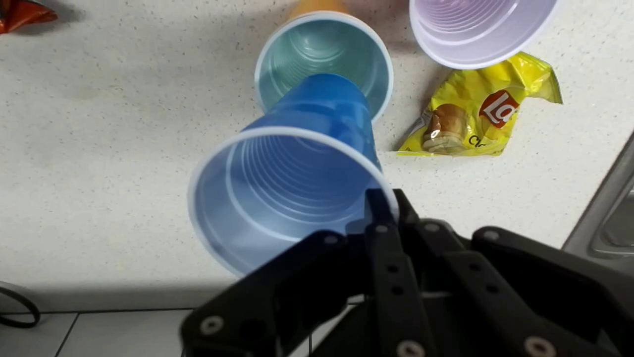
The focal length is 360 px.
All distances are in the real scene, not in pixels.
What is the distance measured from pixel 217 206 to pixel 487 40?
0.702 ft

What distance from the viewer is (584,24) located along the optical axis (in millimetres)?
330

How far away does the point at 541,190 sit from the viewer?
1.507 ft

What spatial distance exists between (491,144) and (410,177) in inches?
4.45

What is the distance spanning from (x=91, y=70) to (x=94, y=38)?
0.109 feet

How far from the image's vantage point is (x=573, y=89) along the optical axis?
37.2 centimetres

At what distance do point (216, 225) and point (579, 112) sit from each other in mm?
403

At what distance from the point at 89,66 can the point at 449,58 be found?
33.3cm

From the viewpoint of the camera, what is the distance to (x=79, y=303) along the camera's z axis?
2.067ft

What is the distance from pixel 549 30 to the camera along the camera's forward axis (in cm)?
33.4

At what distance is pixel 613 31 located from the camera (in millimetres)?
334

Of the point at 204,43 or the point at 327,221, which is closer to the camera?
the point at 327,221

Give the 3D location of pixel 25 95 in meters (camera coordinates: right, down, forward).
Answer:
(-0.303, -0.085, 0.375)

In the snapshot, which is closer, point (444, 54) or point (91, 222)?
point (444, 54)

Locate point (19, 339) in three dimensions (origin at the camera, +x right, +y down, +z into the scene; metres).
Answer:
(-0.506, 0.272, 0.613)

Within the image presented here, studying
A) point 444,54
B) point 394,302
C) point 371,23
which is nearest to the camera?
point 394,302

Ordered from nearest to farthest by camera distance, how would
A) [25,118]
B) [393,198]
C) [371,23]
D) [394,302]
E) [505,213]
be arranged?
[394,302], [393,198], [371,23], [25,118], [505,213]

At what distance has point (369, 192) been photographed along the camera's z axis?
6.40 inches

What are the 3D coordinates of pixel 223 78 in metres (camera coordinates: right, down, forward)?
(-0.096, -0.100, 0.363)

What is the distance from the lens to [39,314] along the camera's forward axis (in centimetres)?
60.1

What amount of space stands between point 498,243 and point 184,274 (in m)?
0.55

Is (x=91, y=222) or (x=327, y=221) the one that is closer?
(x=327, y=221)

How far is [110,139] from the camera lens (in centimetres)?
40.9
